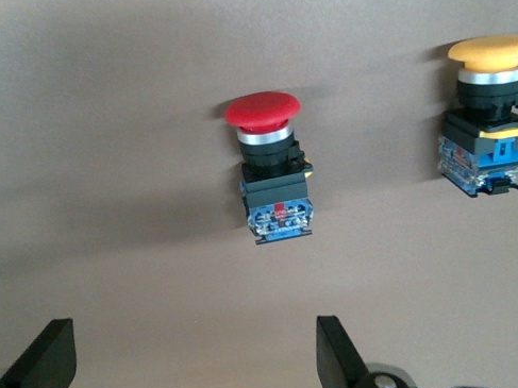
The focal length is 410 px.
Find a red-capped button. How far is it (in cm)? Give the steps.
Position in the image: (264, 112)
Edges: (228, 121), (299, 103)
Apparent size = sqrt((299 - 228)^2 + (121 - 103)^2) = 73 px
Real size ≈ 3.7 cm
Distance = focal length * real size / apparent size = 410 * 3.7 / 73 = 20.8 cm
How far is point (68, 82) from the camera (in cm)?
22.1
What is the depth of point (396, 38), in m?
0.215
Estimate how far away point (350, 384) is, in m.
0.112
